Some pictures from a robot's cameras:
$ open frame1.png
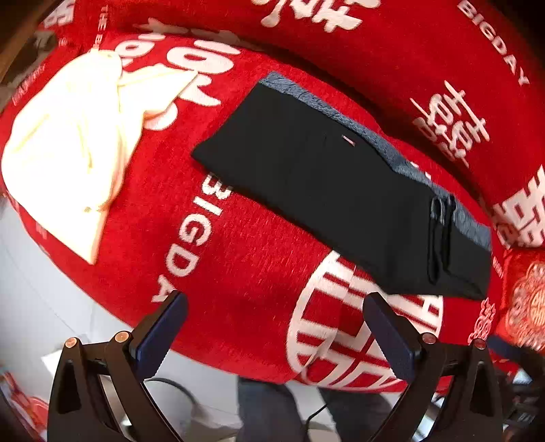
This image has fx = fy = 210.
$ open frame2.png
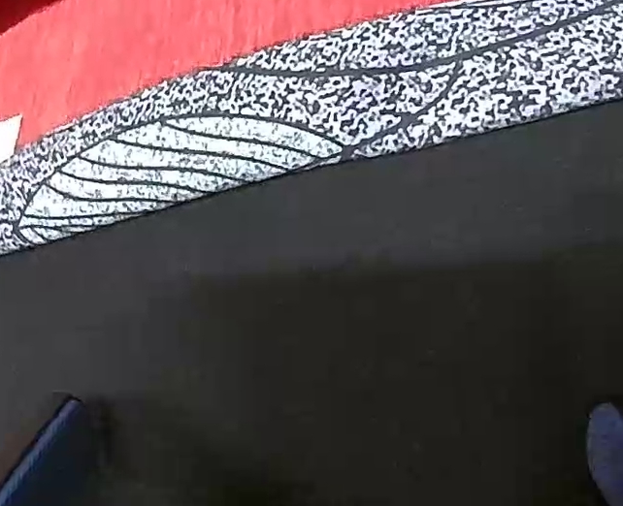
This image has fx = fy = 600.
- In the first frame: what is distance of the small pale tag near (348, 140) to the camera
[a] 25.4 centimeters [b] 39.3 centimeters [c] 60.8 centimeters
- a
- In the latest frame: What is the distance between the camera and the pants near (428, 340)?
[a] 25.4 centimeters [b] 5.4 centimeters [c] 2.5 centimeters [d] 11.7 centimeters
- d
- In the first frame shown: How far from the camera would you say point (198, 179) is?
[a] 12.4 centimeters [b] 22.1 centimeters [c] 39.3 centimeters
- b
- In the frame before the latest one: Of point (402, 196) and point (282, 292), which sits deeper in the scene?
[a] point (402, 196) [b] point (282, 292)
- a
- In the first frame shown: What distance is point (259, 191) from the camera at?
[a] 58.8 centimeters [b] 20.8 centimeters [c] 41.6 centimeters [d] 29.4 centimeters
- b
